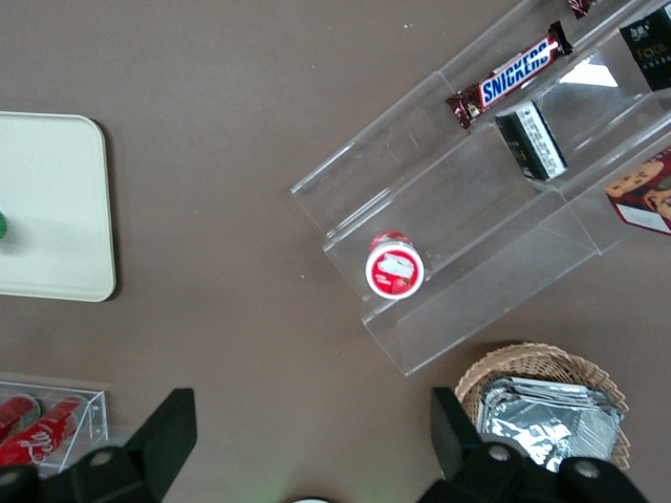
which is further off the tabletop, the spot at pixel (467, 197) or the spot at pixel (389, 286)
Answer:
It's the spot at pixel (389, 286).
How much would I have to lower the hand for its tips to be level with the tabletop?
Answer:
The drop is 40.5 centimeters.
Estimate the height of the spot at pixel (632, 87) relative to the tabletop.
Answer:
Its height is 3.3 centimeters.
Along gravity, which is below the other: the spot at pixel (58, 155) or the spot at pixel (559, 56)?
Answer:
It's the spot at pixel (58, 155).
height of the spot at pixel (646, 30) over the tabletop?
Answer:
Its height is 12.3 centimeters.
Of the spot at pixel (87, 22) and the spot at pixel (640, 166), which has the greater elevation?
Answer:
It's the spot at pixel (640, 166).
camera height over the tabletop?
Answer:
It's 54.2 centimeters up.
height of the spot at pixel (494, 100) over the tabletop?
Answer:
Its height is 4.7 centimeters.
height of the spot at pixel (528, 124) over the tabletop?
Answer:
It's 14.3 centimeters up.
